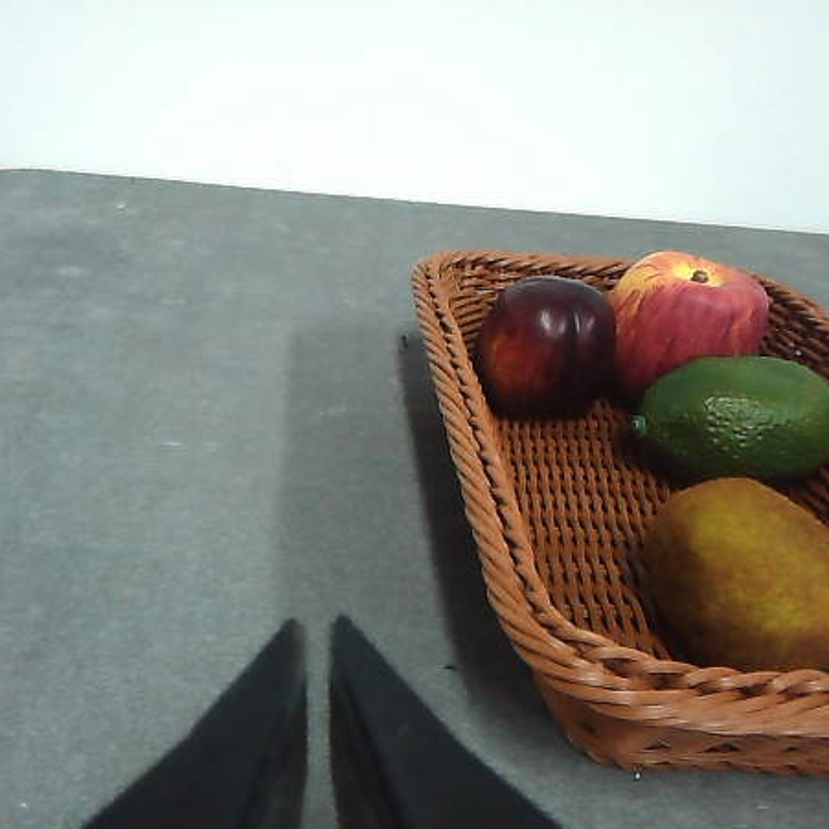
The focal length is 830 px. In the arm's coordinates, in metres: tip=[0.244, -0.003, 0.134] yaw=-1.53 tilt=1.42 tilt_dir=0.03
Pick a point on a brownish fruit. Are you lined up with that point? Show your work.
Brownish fruit: at (758, 574)
Spot straight below the gripper: below the picture
Error right in the picture ≈ 0.132 m
Error up in the picture ≈ 0.105 m
Picture right, in the arm's axes = (cos(yaw), sin(yaw)) = (cos(-1.53), sin(-1.53)) = (0.041, -0.999)
Picture up, in the arm's axes = (-sin(yaw), cos(yaw)) = (0.999, 0.041)
Move = error right × picture right + error up × picture up = 0.132 × (0.041, -0.999) + 0.105 × (0.999, 0.041) = (0.110, -0.128) m
Target = tip + move = (0.244, -0.003) + (0.110, -0.128) = (0.354, -0.131) m
Distance to move = √(0.110² + (-0.128)²) = 0.169 m
Lined up (within 0.02 m)? 0.169 ≥ 0.02, so no
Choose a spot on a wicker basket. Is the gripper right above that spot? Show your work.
Wicker basket: at (545, 533)
Spot straight below the gripper: below the picture
Error right in the picture ≈ 0.092 m
Error up in the picture ≈ 0.171 m
Picture right, in the arm's axes = (cos(yaw), sin(yaw)) = (cos(-1.53), sin(-1.53)) = (0.041, -0.999)
Picture up, in the arm's axes = (-sin(yaw), cos(yaw)) = (0.999, 0.041)
Move = error right × picture right + error up × picture up = 0.092 × (0.041, -0.999) + 0.171 × (0.999, 0.041) = (0.175, -0.085) m
Target = tip + move = (0.244, -0.003) + (0.175, -0.085) = (0.419, -0.088) m
Distance to move = √(0.175² + (-0.085)²) = 0.195 m
Lined up (within 0.02 m)? 0.195 ≥ 0.02, so no
